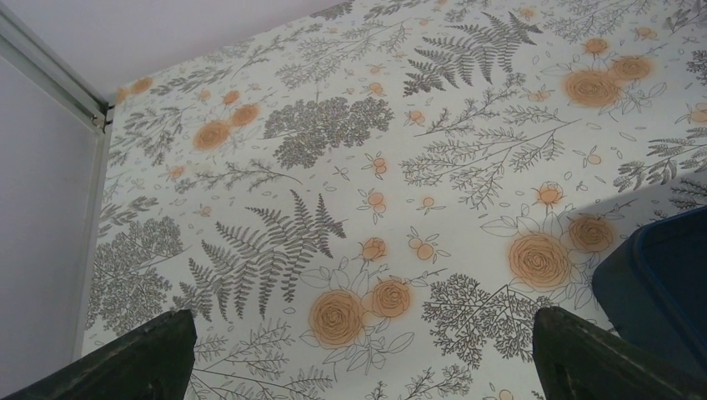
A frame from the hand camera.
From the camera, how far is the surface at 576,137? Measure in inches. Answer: Approx. 11.4 in.
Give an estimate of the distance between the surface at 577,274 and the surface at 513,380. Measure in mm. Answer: Approx. 82 mm.
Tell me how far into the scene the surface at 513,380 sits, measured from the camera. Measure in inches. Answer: Approx. 8.4 in.
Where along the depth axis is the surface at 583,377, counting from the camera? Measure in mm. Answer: Approx. 74 mm.
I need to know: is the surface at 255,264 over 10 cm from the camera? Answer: Yes.
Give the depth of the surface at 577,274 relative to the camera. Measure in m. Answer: Approx. 0.238 m.
